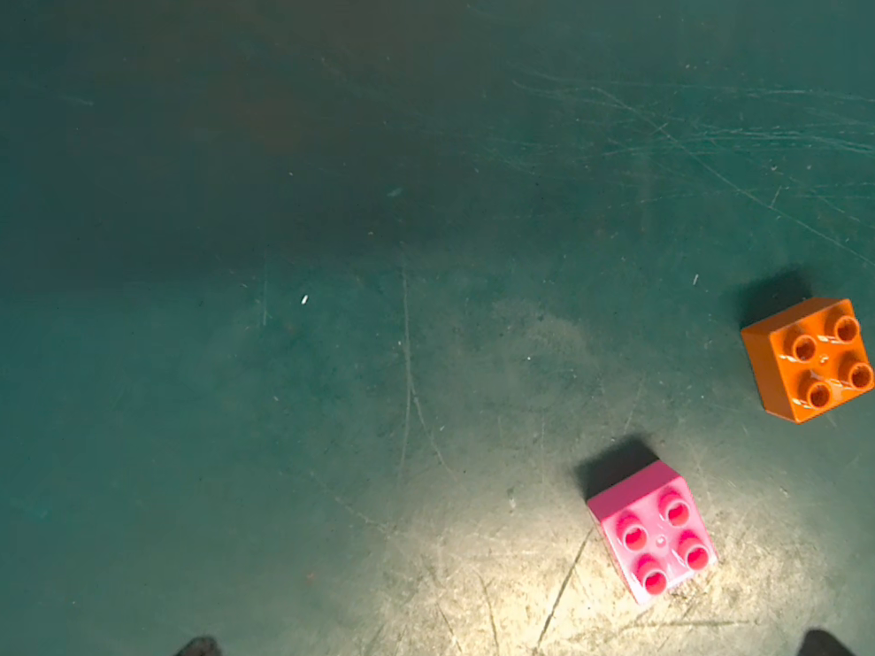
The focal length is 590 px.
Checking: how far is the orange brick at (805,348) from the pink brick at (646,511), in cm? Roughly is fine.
approximately 7 centimetres

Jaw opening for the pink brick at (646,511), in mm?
approximately 31 millimetres

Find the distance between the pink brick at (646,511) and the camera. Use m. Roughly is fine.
approximately 0.20 metres

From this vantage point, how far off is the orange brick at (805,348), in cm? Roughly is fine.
approximately 20 centimetres

